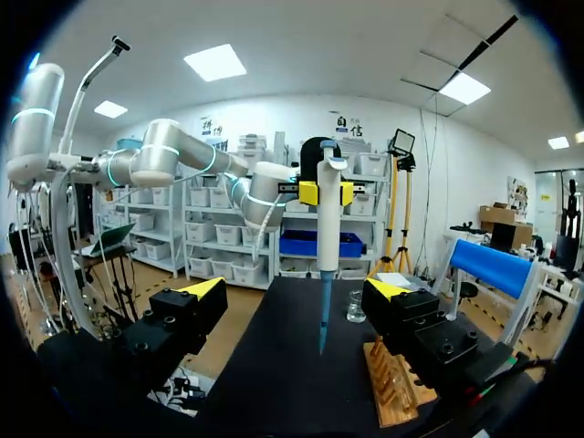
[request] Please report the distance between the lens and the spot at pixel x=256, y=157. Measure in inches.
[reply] 80.1 inches
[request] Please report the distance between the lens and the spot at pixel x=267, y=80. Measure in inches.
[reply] 80.8 inches
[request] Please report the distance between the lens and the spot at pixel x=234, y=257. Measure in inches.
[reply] 88.4 inches
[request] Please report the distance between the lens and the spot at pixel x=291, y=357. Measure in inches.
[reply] 13.5 inches
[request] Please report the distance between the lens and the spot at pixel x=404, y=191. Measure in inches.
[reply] 89.6 inches
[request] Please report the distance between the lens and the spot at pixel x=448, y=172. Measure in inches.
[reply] 87.2 inches
